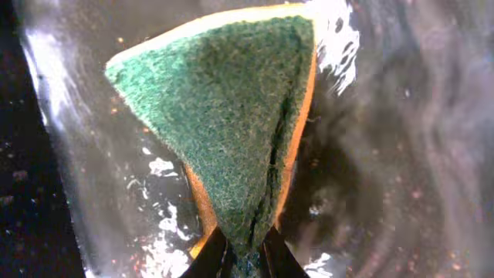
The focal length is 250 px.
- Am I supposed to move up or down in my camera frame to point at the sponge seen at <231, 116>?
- up
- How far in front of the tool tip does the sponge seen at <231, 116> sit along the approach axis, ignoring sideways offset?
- 0.6 cm
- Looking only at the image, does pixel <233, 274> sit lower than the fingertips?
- yes
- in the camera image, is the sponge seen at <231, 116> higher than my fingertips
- yes
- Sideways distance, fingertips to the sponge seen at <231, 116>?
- 0.4 cm to the left
